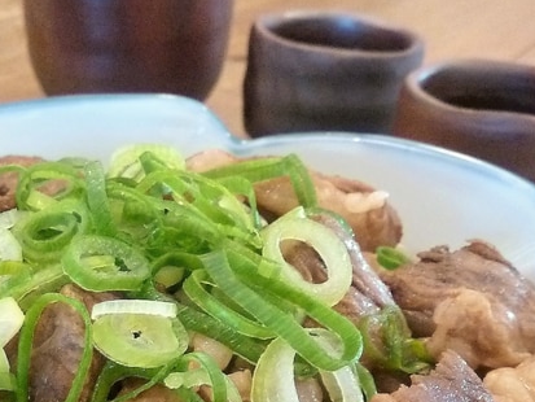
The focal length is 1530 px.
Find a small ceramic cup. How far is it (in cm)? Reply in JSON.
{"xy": [325, 73], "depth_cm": 38.1}
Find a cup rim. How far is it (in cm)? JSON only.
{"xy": [338, 20], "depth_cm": 40.9}
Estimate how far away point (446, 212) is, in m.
0.34
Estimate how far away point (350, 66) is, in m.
0.38
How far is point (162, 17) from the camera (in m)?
0.40
